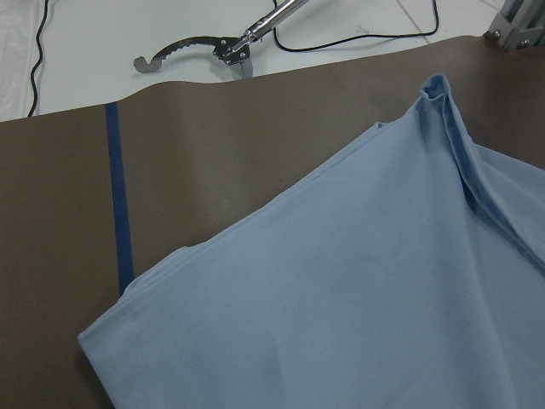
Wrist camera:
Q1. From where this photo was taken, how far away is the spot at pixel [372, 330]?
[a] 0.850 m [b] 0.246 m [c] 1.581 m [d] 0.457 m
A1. [b]

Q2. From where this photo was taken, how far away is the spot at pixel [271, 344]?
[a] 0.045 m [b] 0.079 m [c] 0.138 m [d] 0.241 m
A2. [d]

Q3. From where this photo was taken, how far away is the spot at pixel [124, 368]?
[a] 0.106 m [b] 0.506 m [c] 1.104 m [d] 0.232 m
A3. [d]

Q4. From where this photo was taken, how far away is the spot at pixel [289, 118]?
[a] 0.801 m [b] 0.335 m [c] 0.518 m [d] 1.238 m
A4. [b]

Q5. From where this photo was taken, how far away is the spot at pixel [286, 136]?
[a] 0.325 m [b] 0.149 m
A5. [a]

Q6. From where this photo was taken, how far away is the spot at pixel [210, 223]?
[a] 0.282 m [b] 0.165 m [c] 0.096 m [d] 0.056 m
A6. [a]

